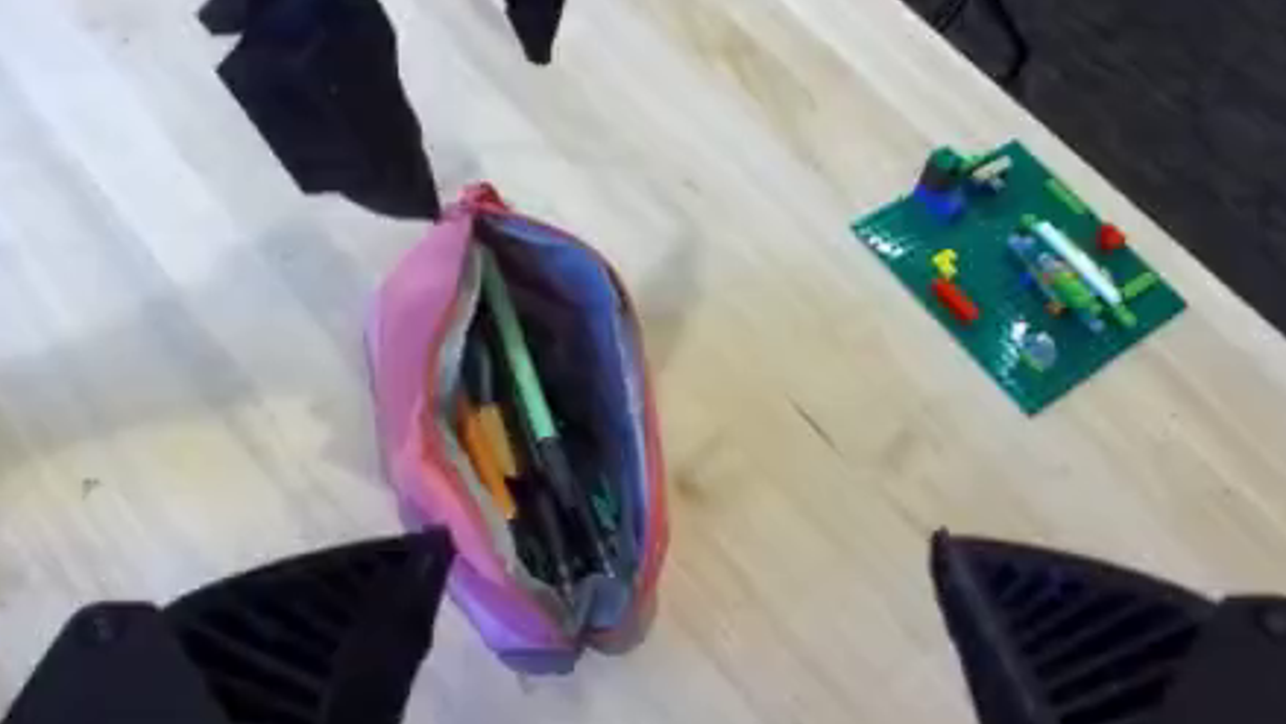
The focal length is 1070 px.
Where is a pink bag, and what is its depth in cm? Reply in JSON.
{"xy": [540, 619], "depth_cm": 44.1}
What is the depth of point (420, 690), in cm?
47.3
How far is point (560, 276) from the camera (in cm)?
48.4
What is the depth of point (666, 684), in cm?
49.6
